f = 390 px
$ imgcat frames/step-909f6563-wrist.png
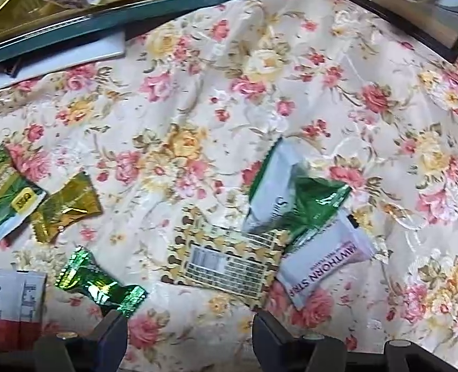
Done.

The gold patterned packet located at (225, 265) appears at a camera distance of 22.7 centimetres.
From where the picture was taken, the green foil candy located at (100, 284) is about 23.4 centimetres away.
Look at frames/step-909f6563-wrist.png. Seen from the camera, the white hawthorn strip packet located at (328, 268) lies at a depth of 22.6 centimetres.
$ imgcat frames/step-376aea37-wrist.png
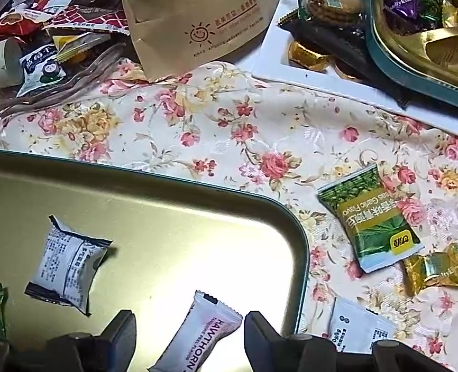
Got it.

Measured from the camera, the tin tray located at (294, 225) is 24.7 centimetres away.
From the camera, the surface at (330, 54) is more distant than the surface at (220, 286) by 8.4 centimetres.
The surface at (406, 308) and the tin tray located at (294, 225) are 9.9 centimetres apart.
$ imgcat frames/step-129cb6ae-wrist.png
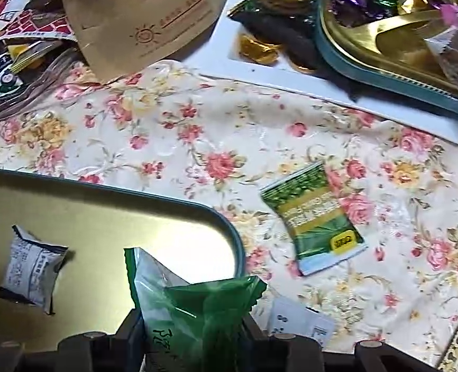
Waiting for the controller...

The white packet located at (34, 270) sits 25.6 centimetres from the camera.
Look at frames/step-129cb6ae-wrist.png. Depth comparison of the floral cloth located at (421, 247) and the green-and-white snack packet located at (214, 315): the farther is the floral cloth.
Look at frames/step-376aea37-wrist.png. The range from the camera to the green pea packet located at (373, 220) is 25.7 centimetres.
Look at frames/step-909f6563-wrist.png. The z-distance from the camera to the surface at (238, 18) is 27.3 centimetres.
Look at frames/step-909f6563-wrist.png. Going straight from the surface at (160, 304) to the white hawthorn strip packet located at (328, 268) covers 10.8 centimetres.
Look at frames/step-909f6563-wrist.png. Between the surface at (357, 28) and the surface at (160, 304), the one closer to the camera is the surface at (160, 304).
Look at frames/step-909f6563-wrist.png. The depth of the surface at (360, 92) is 26.7 centimetres.
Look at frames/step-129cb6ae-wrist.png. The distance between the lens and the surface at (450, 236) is 27.1 centimetres.
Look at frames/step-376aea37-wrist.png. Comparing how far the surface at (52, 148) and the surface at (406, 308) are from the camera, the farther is the surface at (52, 148).
